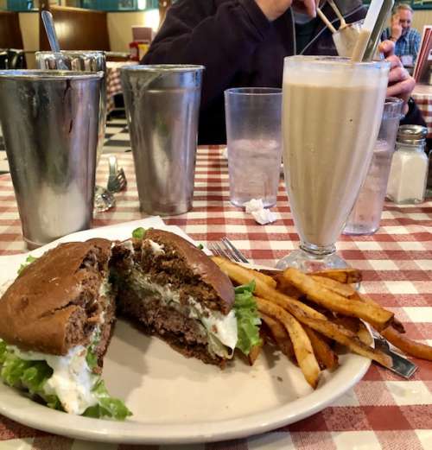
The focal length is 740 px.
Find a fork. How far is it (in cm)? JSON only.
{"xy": [379, 341], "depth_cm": 52.9}
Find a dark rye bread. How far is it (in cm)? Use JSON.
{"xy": [180, 281], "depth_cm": 55.7}
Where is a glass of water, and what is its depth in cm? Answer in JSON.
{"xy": [376, 174], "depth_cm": 71.4}
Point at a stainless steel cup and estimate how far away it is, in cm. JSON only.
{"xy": [162, 134], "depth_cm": 73.7}
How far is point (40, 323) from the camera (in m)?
0.471
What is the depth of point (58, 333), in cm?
46.3
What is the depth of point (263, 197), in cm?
80.3
